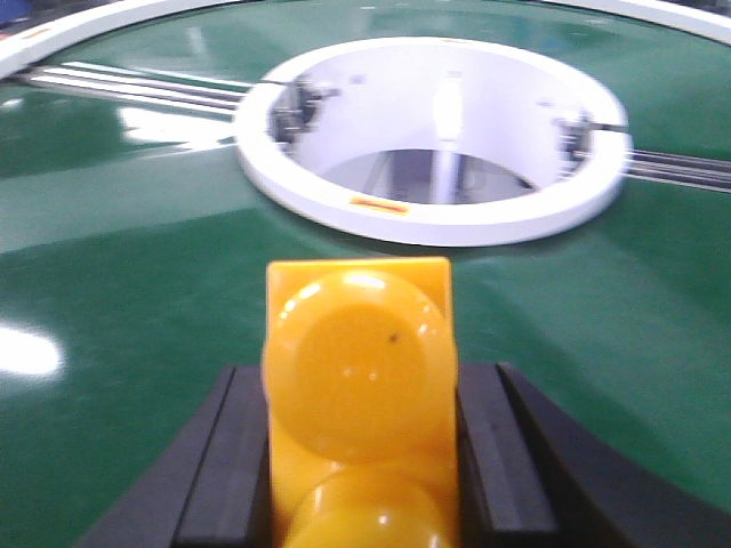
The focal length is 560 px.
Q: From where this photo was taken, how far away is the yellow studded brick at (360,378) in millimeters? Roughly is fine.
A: 91
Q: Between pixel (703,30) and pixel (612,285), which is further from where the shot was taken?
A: pixel (703,30)
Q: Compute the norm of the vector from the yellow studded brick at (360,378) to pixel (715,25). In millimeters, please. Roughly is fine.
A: 1539
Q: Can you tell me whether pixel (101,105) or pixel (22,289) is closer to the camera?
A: pixel (22,289)
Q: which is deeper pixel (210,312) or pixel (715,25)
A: pixel (715,25)
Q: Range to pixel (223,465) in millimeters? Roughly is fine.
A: 92
